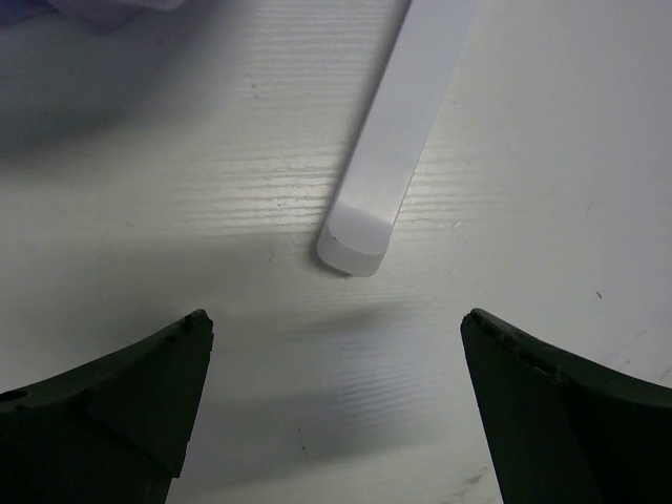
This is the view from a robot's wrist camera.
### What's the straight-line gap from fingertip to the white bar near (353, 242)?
4.0cm.

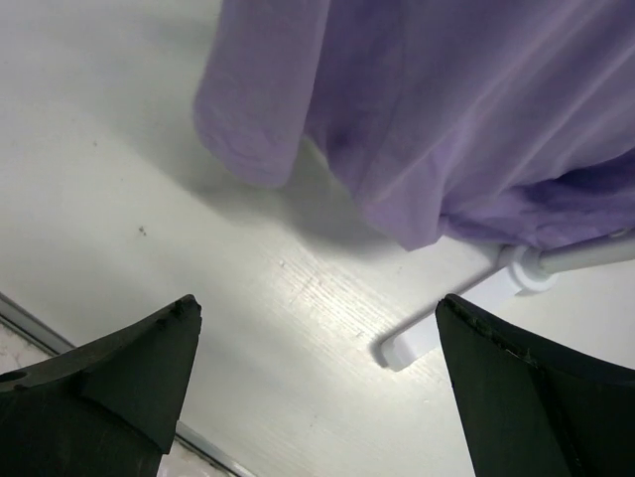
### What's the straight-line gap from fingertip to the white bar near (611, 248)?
27.6cm.

